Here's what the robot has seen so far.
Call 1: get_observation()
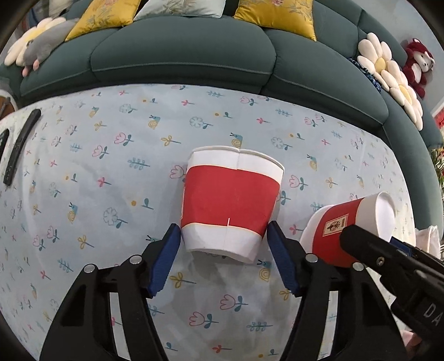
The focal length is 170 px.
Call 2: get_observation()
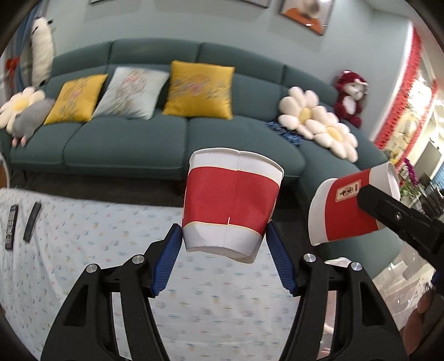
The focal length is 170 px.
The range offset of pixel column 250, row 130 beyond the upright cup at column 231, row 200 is 88.5 centimetres.
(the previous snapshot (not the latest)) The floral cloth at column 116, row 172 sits 14.8 centimetres from the camera.
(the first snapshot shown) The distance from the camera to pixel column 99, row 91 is 18.9 centimetres.
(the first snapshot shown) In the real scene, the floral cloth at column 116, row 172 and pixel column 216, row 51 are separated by 50.9 centimetres, point to point.
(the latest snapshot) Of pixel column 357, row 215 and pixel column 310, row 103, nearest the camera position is pixel column 357, row 215.
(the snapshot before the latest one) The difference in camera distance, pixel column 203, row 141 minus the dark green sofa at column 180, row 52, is -25.4 centimetres.
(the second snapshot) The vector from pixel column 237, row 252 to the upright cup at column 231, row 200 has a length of 3.6 centimetres.
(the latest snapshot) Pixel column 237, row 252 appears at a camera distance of 9.8 centimetres.
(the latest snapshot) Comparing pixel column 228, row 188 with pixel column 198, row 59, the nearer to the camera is pixel column 228, row 188.
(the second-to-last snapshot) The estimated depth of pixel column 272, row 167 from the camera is 13.7 centimetres.
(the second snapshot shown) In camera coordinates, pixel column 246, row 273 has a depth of 38.1 centimetres.
